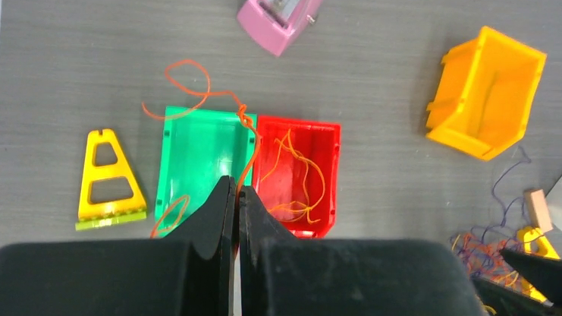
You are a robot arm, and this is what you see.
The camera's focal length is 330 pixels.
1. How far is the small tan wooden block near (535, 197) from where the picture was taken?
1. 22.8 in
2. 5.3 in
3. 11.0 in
1
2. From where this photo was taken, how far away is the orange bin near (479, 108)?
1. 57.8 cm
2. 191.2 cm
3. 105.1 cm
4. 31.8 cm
1
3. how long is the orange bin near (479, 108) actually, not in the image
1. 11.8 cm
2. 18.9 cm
2
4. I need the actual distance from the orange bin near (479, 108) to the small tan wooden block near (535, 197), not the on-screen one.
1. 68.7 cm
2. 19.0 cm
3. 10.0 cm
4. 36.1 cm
2
